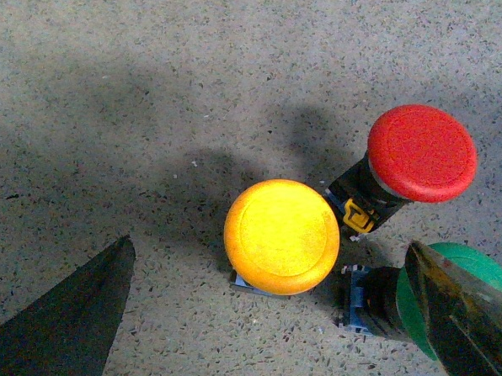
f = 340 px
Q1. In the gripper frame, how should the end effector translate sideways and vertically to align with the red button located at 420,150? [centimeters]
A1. Move 5.4 centimeters right and 2.0 centimeters up.

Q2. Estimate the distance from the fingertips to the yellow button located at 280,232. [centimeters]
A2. Distance is 0.8 centimeters.

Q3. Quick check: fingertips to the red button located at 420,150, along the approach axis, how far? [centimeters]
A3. 2.6 centimeters from the fingertips.

